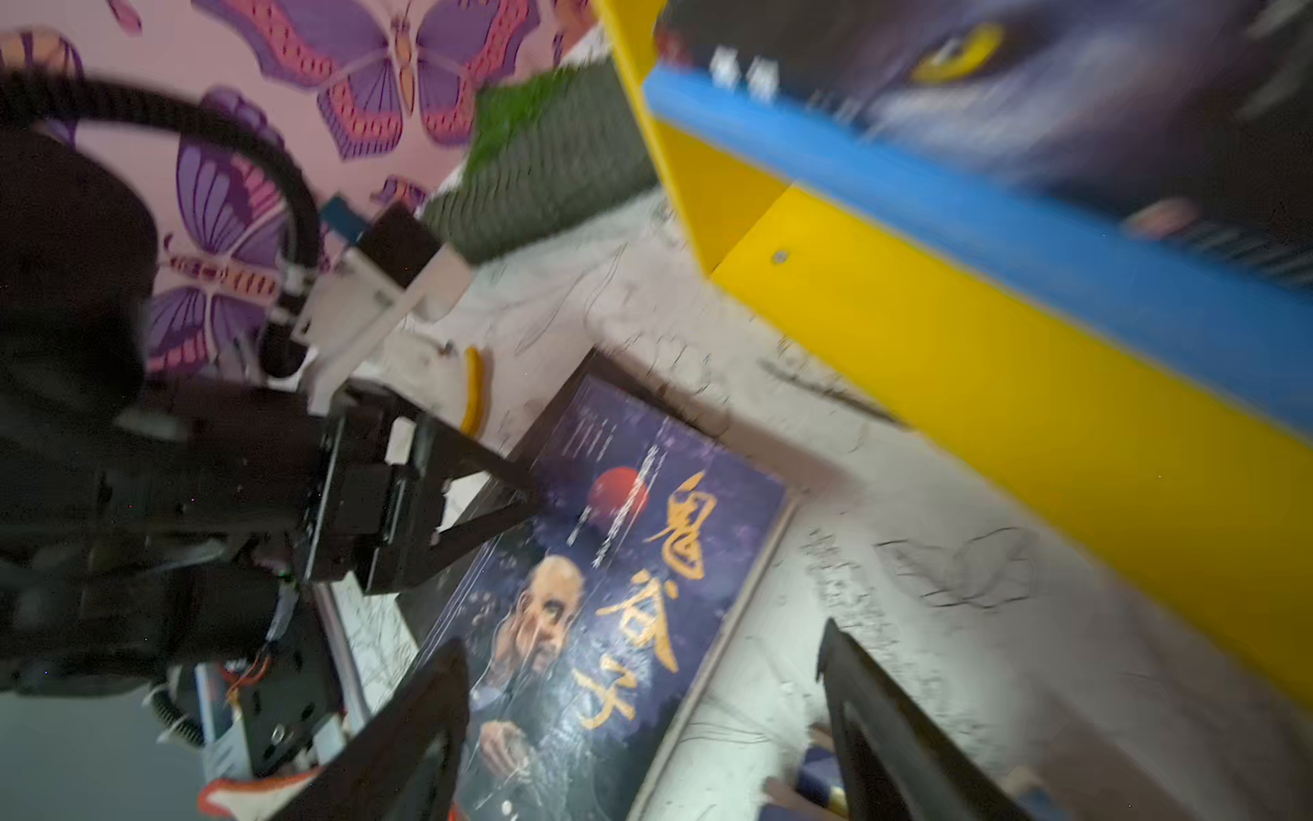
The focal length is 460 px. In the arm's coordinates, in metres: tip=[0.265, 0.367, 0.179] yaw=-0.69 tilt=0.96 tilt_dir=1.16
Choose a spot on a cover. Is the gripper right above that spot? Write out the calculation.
Cover: pixel (590, 611)
Where the gripper would land: (757, 644)
Gap right in the picture: about -0.080 m
Gap up in the picture: about 0.015 m
Picture right, in the arm's axes = (cos(yaw), sin(yaw)) = (cos(-0.69), sin(-0.69)) = (0.771, -0.637)
Picture up, in the arm's axes = (-sin(yaw), cos(yaw)) = (0.637, 0.771)
Move = gap right * picture right + gap up * picture up = -0.080 * (0.771, -0.637) + 0.015 * (0.637, 0.771) = (-0.052, 0.063) m
New position = tip + move = (0.265, 0.367) + (-0.052, 0.063) = (0.213, 0.430) m
Distance to move = sqrt((-0.052)^2 + 0.063^2) = 0.082 m
Lined up (within 0.02 m)? 0.082 >= 0.02, so no
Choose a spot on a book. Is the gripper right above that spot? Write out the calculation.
Book: pixel (1137, 112)
Where the gripper would land: (757, 644)
Gap right in the picture: about 0.123 m
Gap up in the picture: about 0.109 m
Picture right, in the arm's axes = (cos(yaw), sin(yaw)) = (cos(-0.69), sin(-0.69)) = (0.771, -0.637)
Picture up, in the arm's axes = (-sin(yaw), cos(yaw)) = (0.637, 0.771)
Move = gap right * picture right + gap up * picture up = 0.123 * (0.771, -0.637) + 0.109 * (0.637, 0.771) = (0.164, 0.006) m
New position = tip + move = (0.265, 0.367) + (0.164, 0.006) = (0.429, 0.373) m
Distance to move = sqrt(0.164^2 + 0.006^2) = 0.164 m
Lined up (within 0.02 m)? 0.164 >= 0.02, so no
